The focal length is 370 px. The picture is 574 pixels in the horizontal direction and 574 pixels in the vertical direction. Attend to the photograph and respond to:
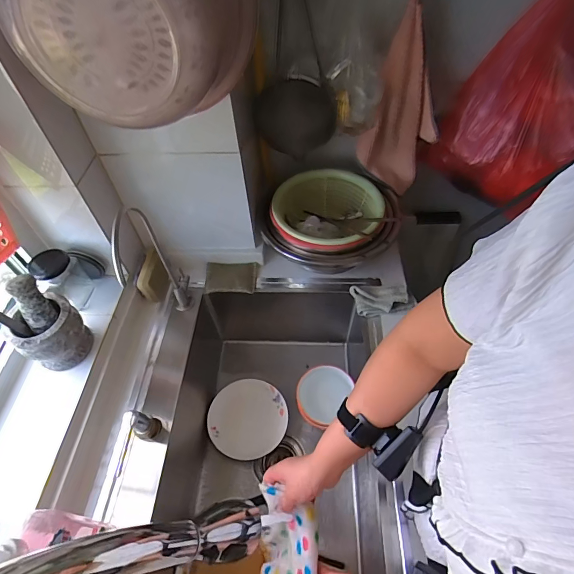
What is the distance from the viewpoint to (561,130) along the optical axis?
0.699m

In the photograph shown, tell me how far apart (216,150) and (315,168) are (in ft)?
1.036

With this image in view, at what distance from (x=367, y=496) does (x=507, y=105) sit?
78.7 cm

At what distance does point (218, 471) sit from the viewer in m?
0.795

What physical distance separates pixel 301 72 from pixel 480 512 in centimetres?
77.9

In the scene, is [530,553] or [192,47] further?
[192,47]

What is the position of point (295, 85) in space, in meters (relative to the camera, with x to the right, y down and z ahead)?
(0.018, -0.417, 0.761)

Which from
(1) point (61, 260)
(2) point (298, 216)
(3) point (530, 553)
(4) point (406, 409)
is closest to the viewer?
(3) point (530, 553)

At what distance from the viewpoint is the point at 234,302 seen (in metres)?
0.965

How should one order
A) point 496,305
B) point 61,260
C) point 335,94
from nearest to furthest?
point 496,305, point 61,260, point 335,94

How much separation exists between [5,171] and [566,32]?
38.35 inches

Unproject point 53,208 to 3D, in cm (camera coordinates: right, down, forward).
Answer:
(-44.4, -14.9, 70.0)

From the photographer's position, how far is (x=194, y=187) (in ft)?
2.396

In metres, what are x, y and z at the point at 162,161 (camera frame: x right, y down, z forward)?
(-0.231, -0.233, 0.682)

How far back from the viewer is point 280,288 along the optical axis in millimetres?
832

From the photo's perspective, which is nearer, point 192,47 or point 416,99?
point 192,47

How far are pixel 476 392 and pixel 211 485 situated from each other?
0.672 meters

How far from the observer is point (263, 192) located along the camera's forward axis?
909mm

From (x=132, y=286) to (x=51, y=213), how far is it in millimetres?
200

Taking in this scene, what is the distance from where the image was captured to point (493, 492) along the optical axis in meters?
0.260

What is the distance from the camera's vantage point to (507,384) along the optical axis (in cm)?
26.1

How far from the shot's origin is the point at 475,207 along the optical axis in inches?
41.89

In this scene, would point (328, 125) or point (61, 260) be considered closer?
point (61, 260)
